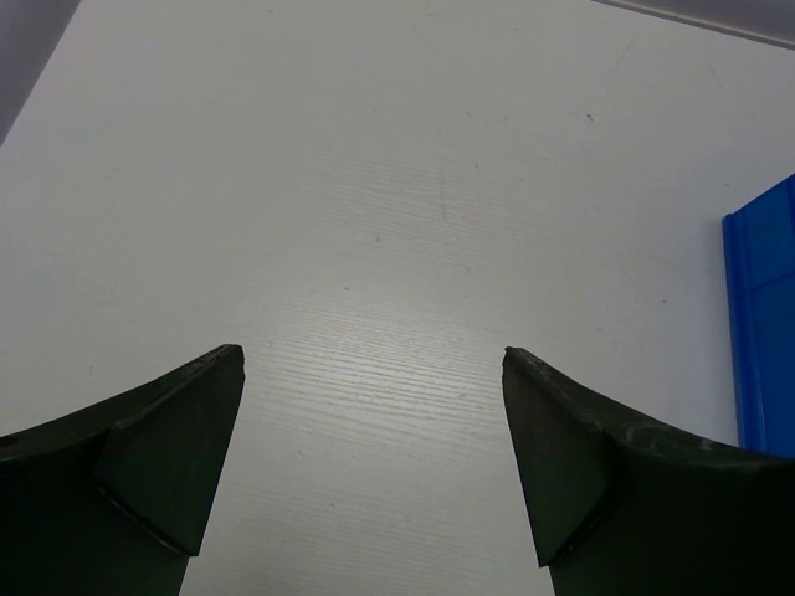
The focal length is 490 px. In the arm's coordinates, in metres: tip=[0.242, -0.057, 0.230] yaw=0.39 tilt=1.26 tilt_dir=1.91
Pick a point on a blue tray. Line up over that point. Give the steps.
Blue tray: at (758, 232)
Spot straight below the gripper: (333, 435)
Offset right in the image ~ 0.349 m
Offset up in the image ~ 0.169 m
Image right, in the arm's axes = (cos(yaw), sin(yaw)) = (cos(0.39), sin(0.39)) = (0.925, 0.380)
Image up, in the arm's axes = (-sin(yaw), cos(yaw)) = (-0.380, 0.925)
Move = offset right * image right + offset up * image up = 0.349 * (0.925, 0.380) + 0.169 * (-0.380, 0.925) = (0.259, 0.289) m
Target = tip + move = (0.242, -0.057) + (0.259, 0.289) = (0.501, 0.232) m
Length of the move = sqrt(0.259**2 + 0.289**2) = 0.388 m
Lined up before moving (within 0.02 m)? 0.388 >= 0.02, so no
